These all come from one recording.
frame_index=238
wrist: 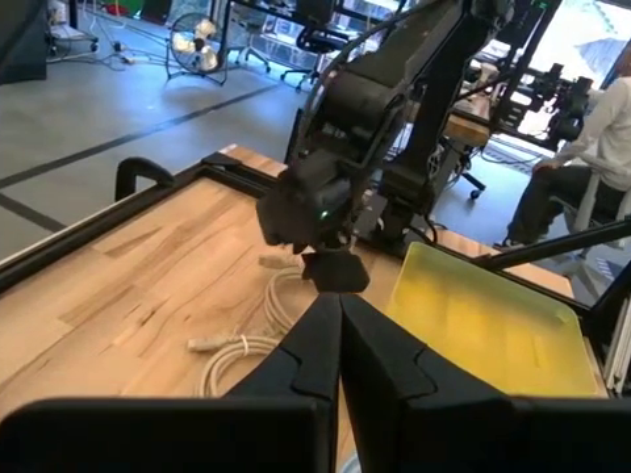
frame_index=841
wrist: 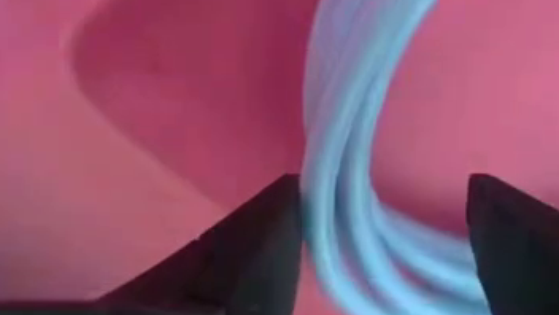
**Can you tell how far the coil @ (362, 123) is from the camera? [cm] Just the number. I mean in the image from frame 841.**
10

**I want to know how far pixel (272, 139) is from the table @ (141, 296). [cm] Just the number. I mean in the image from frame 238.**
310

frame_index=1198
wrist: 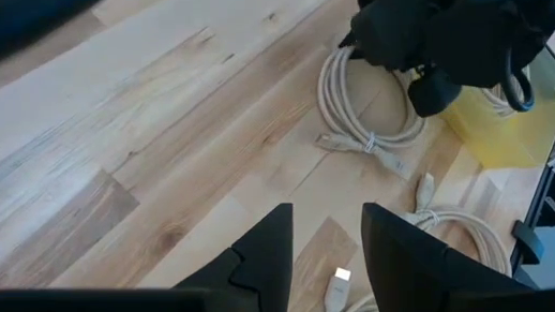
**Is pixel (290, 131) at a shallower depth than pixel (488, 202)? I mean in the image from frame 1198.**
Yes.

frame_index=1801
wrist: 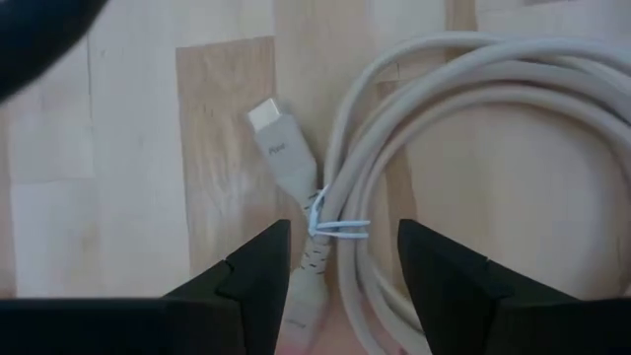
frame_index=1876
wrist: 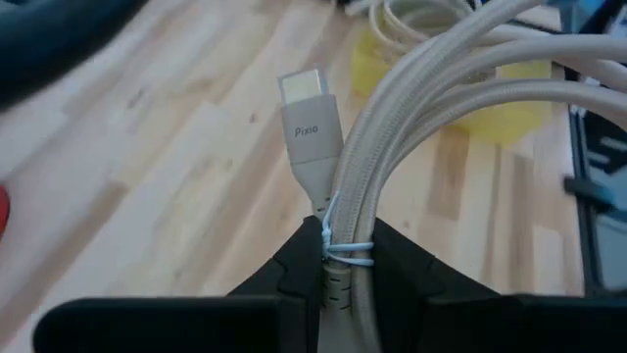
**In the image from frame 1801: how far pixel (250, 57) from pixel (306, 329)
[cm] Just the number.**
12

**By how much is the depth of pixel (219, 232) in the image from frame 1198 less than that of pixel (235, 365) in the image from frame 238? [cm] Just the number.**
17

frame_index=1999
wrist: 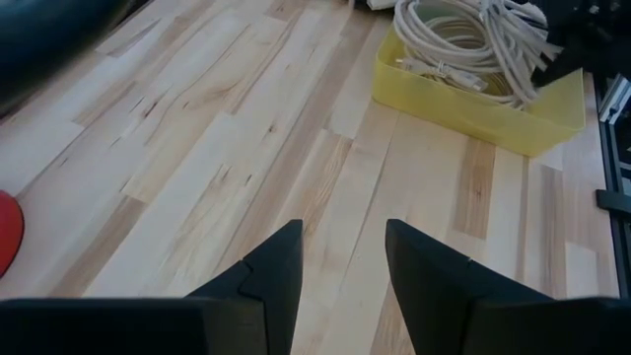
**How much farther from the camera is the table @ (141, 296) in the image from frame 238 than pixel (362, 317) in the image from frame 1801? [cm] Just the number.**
38

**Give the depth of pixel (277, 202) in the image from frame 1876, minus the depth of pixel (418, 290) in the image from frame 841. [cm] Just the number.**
23

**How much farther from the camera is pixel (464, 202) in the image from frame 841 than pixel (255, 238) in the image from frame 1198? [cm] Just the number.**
7

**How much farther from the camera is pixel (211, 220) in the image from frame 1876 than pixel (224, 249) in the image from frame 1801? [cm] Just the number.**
20

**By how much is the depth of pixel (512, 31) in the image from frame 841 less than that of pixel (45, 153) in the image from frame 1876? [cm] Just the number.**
25

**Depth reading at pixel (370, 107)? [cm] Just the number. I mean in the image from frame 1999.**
44

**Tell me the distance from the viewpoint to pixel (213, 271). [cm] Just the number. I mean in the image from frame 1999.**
31

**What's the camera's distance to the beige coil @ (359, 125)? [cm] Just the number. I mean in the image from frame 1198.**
39

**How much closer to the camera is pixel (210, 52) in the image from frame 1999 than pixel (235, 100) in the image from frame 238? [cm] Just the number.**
361

